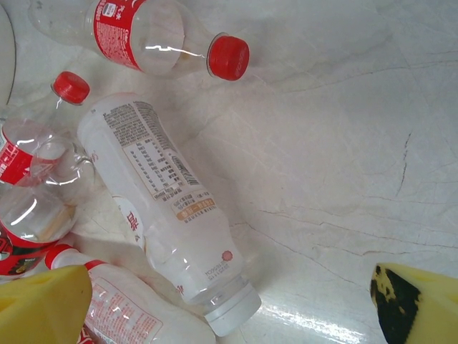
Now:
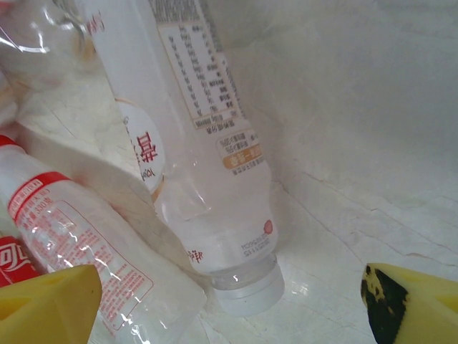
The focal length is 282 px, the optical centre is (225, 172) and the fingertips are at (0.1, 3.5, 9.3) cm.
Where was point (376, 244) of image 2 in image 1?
[335, 252]
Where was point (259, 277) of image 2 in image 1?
[230, 296]
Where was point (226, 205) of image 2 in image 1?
[186, 245]
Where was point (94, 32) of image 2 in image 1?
[94, 162]
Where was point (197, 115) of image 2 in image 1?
[155, 191]
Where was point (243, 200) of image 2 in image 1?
[198, 239]
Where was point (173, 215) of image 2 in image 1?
[156, 262]
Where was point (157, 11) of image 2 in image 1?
[121, 140]
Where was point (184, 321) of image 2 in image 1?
out of view
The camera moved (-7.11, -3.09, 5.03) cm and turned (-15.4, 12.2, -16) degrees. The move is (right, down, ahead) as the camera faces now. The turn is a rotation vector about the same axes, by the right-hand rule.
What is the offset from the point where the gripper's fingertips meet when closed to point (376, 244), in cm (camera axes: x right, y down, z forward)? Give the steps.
In image 1: (335, 252)
Lens distortion: small
Corrected for the turn = (335, 252) rotated by (15.4, -12.2, 16) degrees = (254, 189)
Disparity in x = 254 - 376 = -122 px
Pixels from centre = 254 - 225 = 29 px
Depth = (focal length * move right - pixels from centre * move ahead) / disparity = (282 * (-7.11) - 29 * 5.03) / (-122) = (-2005.02 - 145.87) / (-122) = -2150.89 / (-122) = 17.6 cm
Right of the camera = (x - centre x) * depth / focal length = (376 - 225) * 17.6 / 282 = 9.4 cm
Down from the camera = (y - centre y) * depth / focal length = (244 - 172) * 17.6 / 282 = 4.5 cm
Offset = (right, down, depth) - fingertips = (9.4, 4.5, 17.6) - (0.1, 3.5, 9.3) = (9.3, 1.0, 8.3) cm
Between the fingers? no
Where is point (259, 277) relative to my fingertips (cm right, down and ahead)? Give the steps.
In image 1: (230, 296)
Lens distortion: small
Corrected for the turn = (230, 296) rotated by (15.4, -12.2, 16) degrees = (149, 205)
Disparity in x = 149 - 259 = -110 px
Pixels from centre = 149 - 225 = -76 px
Depth = (focal length * move right - pixels from centre * move ahead) / disparity = (282 * (-7.11) - (-76) * 5.03) / (-110) = (-2005.02 - (-382.28)) / (-110) = -1622.74 / (-110) = 14.8 cm
Right of the camera = (x - centre x) * depth / focal length = (259 - 225) * 14.8 / 282 = 1.8 cm
Down from the camera = (y - centre y) * depth / focal length = (277 - 172) * 14.8 / 282 = 5.5 cm
Offset = (right, down, depth) - fingertips = (1.8, 5.5, 14.8) - (0.1, 3.5, 9.3) = (1.7, 2.0, 5.5) cm
Between the fingers? no
